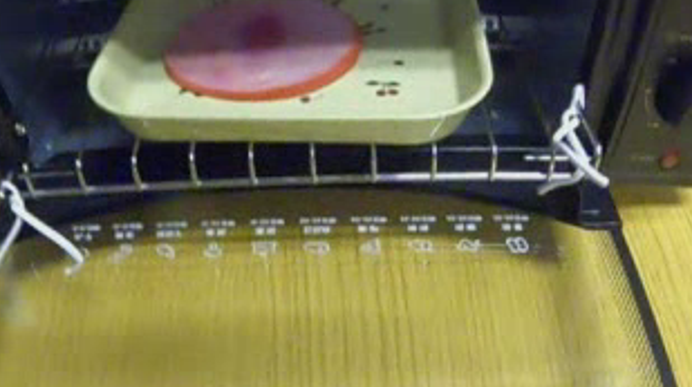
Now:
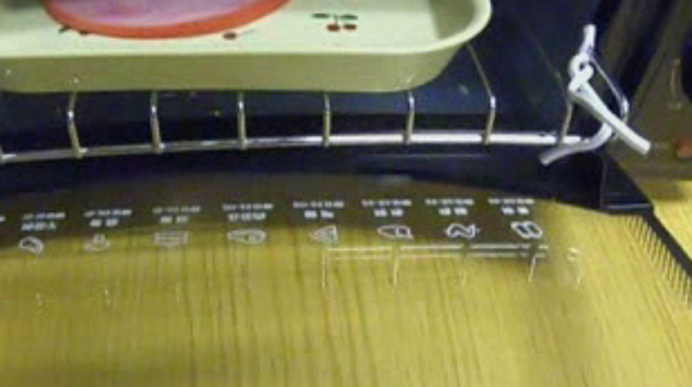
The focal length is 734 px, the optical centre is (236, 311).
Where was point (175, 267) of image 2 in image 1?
[269, 271]
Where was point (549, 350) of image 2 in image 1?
[534, 338]
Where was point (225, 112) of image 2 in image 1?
[301, 157]
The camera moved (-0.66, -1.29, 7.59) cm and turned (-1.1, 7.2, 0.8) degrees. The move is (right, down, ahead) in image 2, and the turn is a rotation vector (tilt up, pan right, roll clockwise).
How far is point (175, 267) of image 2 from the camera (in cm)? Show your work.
Same point in image 1: (269, 271)
Lens distortion: too large to triangulate
Estimated depth ~ 24.1 cm
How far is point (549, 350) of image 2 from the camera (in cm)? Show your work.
Same point in image 1: (534, 338)
Lens distortion: too large to triangulate
Estimated depth ~ 21.7 cm
